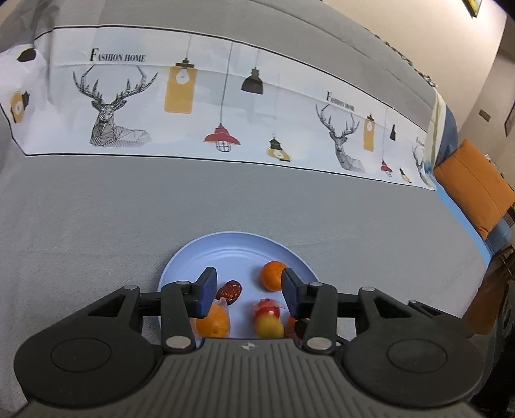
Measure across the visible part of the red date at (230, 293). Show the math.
True size ~ 2.2 cm
Endpoints: (222, 285), (236, 300)
Size in the image = sqrt((236 - 222)**2 + (300 - 285)**2) = 21 px
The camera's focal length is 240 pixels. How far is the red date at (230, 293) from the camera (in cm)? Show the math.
Depth = focal length * true size / size in the image = 240 * 2.2 / 21 = 25.1 cm
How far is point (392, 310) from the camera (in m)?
0.075
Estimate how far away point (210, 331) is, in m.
0.195
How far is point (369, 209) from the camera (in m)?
0.531
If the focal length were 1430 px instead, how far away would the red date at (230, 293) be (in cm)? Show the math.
Depth = focal length * true size / size in the image = 1430 * 2.2 / 21 = 149.8 cm
